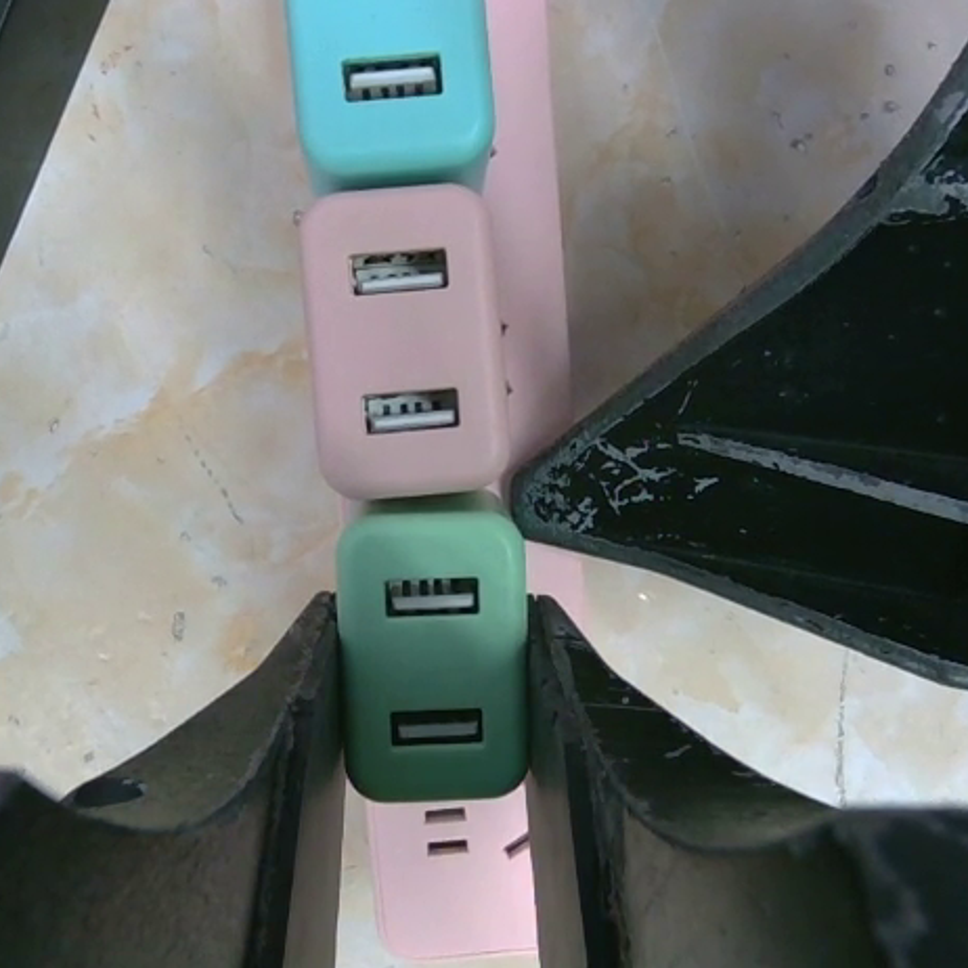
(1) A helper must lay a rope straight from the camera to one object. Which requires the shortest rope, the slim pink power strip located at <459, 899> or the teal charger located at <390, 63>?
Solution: the teal charger
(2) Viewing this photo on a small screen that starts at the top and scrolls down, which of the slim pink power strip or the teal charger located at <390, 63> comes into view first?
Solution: the teal charger
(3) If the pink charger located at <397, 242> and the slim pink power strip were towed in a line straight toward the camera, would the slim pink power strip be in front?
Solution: no
